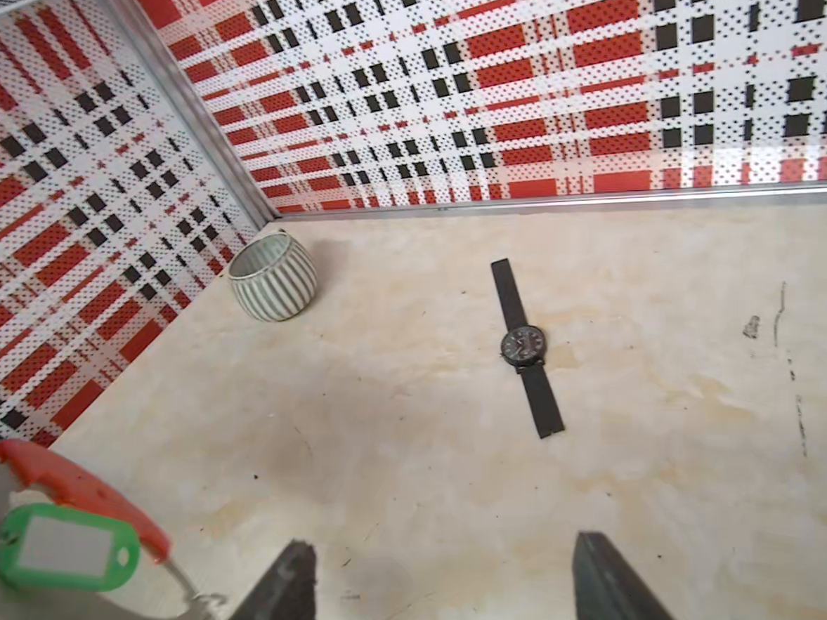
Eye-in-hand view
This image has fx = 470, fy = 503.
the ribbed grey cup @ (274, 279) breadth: 0.097 m
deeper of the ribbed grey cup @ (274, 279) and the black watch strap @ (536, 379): the ribbed grey cup
